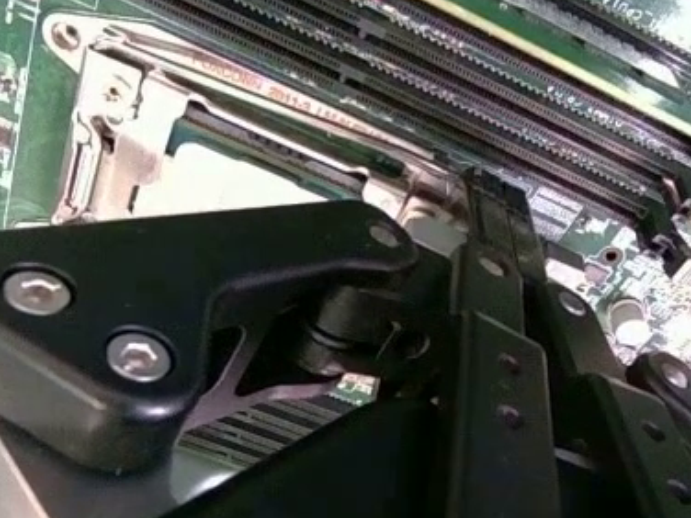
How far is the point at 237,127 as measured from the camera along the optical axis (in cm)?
15.7

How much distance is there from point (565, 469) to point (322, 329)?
4.0 cm

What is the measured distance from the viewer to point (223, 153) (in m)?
0.156

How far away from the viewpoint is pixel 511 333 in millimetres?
98

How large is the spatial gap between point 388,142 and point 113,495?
0.098m

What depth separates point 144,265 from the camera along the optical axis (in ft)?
0.284

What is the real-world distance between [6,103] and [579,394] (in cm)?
13.6

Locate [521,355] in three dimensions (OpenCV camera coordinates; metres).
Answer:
(0.023, 0.013, 0.094)

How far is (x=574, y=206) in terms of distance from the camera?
0.519ft

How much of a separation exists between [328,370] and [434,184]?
0.061m

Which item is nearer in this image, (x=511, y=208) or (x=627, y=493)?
(x=627, y=493)

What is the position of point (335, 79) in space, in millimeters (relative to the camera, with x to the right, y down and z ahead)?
(-2, -36, 146)

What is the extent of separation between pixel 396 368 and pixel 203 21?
8.1 cm

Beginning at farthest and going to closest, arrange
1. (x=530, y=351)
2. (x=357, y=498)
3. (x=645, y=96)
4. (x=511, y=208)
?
(x=511, y=208) → (x=645, y=96) → (x=530, y=351) → (x=357, y=498)

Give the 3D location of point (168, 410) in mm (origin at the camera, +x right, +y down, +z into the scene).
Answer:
(-17, 14, 71)

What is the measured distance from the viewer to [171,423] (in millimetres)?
72

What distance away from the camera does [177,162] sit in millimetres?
158

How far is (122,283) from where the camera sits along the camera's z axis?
83mm

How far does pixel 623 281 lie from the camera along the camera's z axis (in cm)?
16.8

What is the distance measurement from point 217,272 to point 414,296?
0.112ft

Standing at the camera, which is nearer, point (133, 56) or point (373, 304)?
point (373, 304)

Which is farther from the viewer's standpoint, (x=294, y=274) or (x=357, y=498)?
(x=294, y=274)

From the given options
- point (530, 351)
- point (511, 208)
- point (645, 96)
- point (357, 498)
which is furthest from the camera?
point (511, 208)
